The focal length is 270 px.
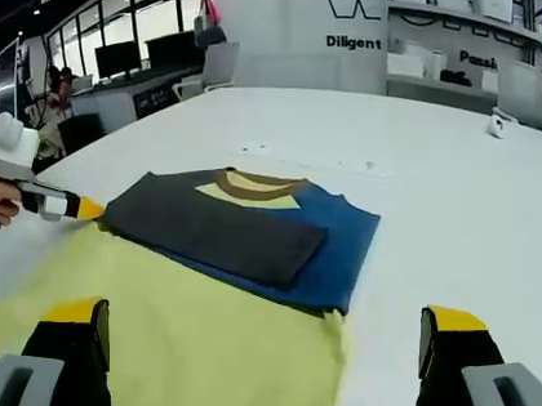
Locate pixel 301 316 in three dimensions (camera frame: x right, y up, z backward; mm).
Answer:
(26, -94, -211)

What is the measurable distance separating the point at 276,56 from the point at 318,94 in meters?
0.346

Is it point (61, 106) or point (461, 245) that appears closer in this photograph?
point (461, 245)

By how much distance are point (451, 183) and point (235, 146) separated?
0.400m

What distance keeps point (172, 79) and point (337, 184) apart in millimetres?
2314

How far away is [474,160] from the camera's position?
1.399ft

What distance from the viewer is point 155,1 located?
2.897 m

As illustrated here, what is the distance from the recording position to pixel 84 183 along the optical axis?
435 millimetres

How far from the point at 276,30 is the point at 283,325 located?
2.517 m

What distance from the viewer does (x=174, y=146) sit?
1.807 feet

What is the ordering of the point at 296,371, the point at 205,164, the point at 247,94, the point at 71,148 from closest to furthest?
the point at 296,371 < the point at 205,164 < the point at 247,94 < the point at 71,148

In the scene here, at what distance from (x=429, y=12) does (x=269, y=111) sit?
175.3 cm

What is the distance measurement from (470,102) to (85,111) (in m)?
3.486

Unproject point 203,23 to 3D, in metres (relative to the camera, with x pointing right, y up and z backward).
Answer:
(-0.638, 1.710, -2.131)

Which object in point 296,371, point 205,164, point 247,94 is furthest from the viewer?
point 247,94

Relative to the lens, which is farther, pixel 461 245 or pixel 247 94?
pixel 247 94

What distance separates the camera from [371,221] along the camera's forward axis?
11.88 inches

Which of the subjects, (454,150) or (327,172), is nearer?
(327,172)

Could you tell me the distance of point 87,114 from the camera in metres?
2.094

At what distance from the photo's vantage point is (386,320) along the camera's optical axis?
200 millimetres

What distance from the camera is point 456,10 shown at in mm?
1148

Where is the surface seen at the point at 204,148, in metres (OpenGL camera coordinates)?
(-0.133, 0.108, -0.525)

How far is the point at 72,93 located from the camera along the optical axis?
7.602ft
